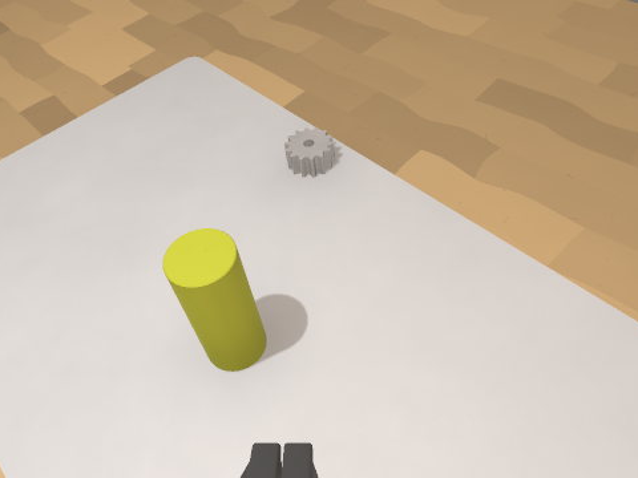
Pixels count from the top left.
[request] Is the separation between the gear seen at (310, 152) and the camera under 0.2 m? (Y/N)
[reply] N
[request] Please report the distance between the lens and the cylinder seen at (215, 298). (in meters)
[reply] 0.236 m
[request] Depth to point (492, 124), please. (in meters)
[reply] 0.390 m
